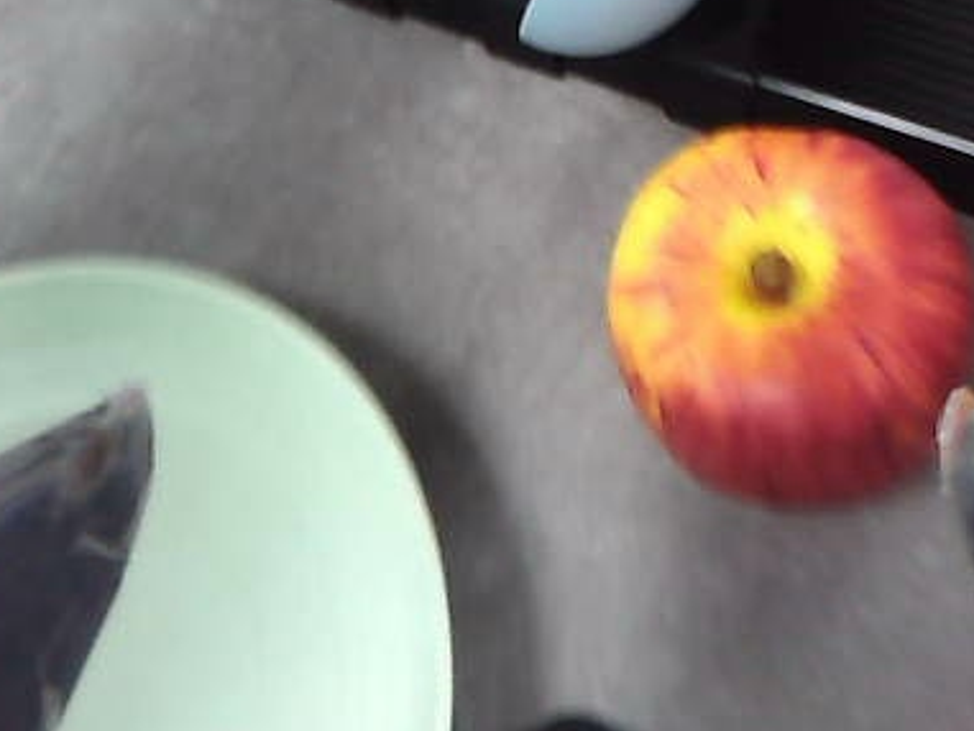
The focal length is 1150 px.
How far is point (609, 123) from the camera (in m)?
0.30
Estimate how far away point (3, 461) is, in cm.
10.8
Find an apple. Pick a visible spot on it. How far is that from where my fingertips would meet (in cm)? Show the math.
Where the fingertips would meet: at (556, 423), depth: about 13.4 cm
Apple: at (796, 313), depth: about 19.9 cm
Ahead = object depth - fingertip depth = 19.9 - 13.4 = 6.5 cm
Right of the fingertips: about 4.1 cm
Down from the fingertips: about -0.6 cm
Straight-line distance = sqrt(ahead^2 + right^2 + down^2) = sqrt(6.5^2 + 4.1^2 + (-0.6)^2) = 7.7 cm
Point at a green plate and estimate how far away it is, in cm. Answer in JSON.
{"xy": [267, 676], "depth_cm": 24.2}
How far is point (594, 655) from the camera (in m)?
0.23
